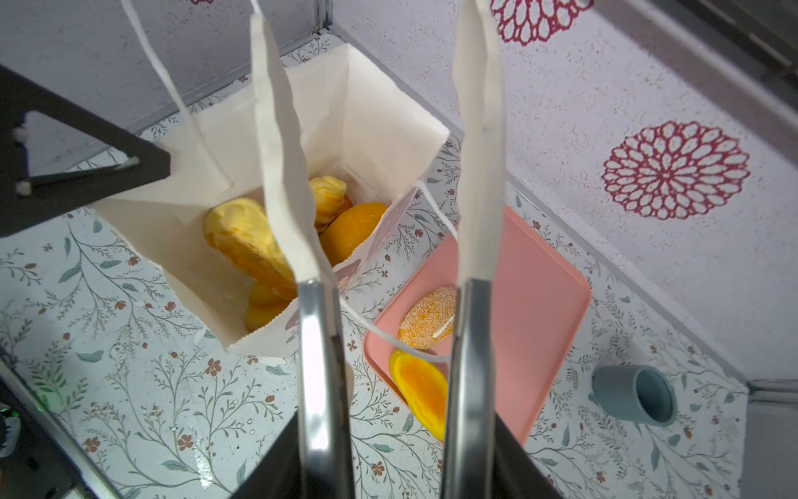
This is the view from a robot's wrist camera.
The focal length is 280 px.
<question>Camera view: the sugar-crusted oval bun left or right of the gripper?</question>
<answer>right</answer>
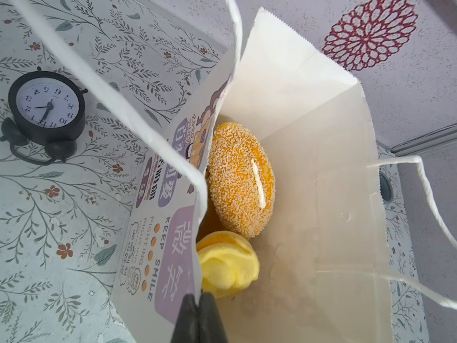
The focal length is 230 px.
<question>Camera view: the black twin-bell alarm clock left or right of the gripper?</question>
<answer>left</answer>
